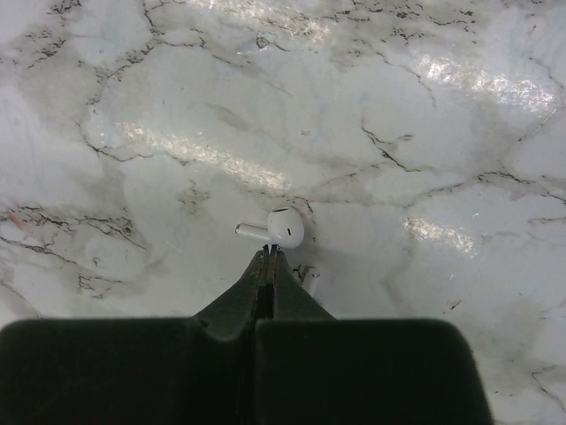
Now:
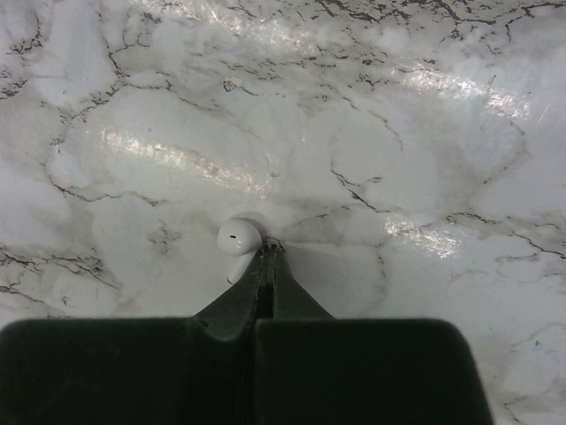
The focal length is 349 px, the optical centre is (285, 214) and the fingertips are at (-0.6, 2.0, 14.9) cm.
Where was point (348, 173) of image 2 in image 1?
[379, 131]
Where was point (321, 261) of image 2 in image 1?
[349, 222]
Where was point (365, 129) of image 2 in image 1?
[398, 85]
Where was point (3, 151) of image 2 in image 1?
[41, 112]
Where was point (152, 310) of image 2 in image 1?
[179, 272]
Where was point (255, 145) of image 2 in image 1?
[286, 103]
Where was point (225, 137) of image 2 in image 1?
[256, 95]
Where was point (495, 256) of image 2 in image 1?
[528, 217]
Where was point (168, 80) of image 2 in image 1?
[202, 37]
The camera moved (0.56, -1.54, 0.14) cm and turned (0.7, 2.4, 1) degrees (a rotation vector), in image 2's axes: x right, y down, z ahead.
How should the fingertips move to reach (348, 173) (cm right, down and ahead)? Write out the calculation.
Match in image 1: (379, 131)
Lens distortion: small
With the camera's turn undone = (379, 131) rotated by (-0.7, -2.4, -1) degrees = (362, 135)
Disparity in y = 135 - 173 = -38 px
Pixels from centre = 135 - 214 = -79 px
Depth = (focal length × move down - pixels from centre × move ahead) / disparity = (349 × (-1.54) - (-79) × 0.14) / (-38) = (-537.46 - (-11.06)) / (-38) = -526.4 / (-38) = 13.9 cm
Right of the camera = (x - centre x) × depth / focal length = (348 - 285) × 13.9 / 349 = 2.5 cm
Down from the camera = (y - centre y) × depth / focal length = (173 - 214) × 13.9 / 349 = -1.6 cm
Offset = (right, down, depth) - fingertips = (2.5, -1.6, 13.9) - (-0.6, 2.0, 14.9) = (3.1, -3.6, -1.0) cm
Between the fingers? no
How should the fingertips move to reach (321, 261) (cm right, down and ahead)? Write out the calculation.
Match in image 1: (349, 222)
Lens distortion: small
With the camera's turn undone = (349, 222) rotated by (-0.7, -2.4, -1) degrees = (334, 225)
Disparity in y = 225 - 261 = -36 px
Pixels from centre = 225 - 214 = 11 px
Depth = (focal length × move down - pixels from centre × move ahead) / disparity = (349 × (-1.54) - 11 × 0.14) / (-36) = (-537.46 - 1.54) / (-36) = -539 / (-36) = 15.0 cm
Right of the camera = (x - centre x) × depth / focal length = (321 - 285) × 15.0 / 349 = 1.5 cm
Down from the camera = (y - centre y) × depth / focal length = (261 - 214) × 15.0 / 349 = 2.0 cm
Offset = (right, down, depth) - fingertips = (1.5, 2.0, 15.0) - (-0.6, 2.0, 14.9) = (2.1, 0.0, 0.1) cm
Between the fingers? maybe
